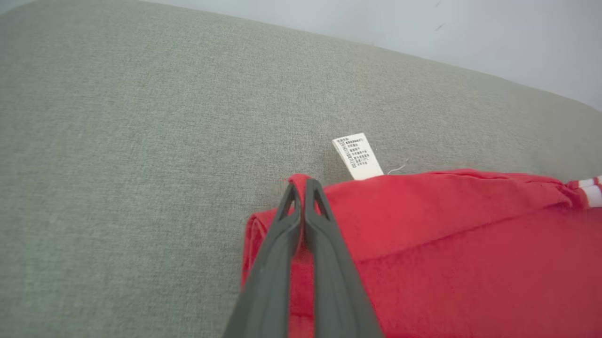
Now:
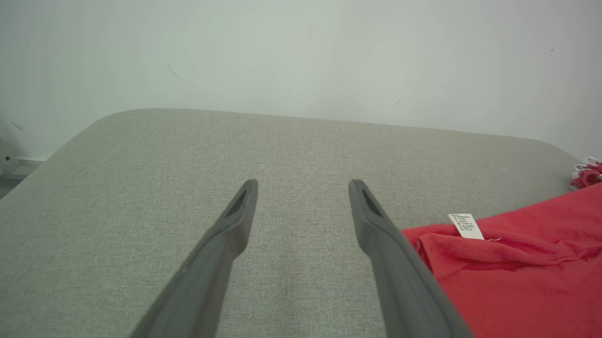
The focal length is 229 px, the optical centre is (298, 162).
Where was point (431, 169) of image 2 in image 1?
[492, 140]
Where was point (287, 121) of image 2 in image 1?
[294, 38]
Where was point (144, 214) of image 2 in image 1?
[47, 196]
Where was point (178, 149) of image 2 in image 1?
[115, 73]
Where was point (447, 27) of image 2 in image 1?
out of view
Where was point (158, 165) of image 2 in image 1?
[80, 100]
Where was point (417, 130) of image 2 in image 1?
[468, 73]
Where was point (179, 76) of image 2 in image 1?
out of view
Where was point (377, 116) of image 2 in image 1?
[409, 44]
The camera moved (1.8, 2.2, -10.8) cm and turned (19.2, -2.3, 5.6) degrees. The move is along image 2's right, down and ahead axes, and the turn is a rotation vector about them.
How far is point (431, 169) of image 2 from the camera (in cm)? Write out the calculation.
In image 1: (492, 140)
Lens distortion: too large to triangulate
Estimated depth ≈ 33.0 cm
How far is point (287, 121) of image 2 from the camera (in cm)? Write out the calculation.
In image 1: (294, 38)
Lens distortion: small
Corrected for the turn = (294, 38) rotated by (-19.2, 2.3, -5.6) degrees = (296, 125)
Shift in x = 296 − 287 = 9 px, too small to triangulate
Estimated depth ≈ 41.8 cm
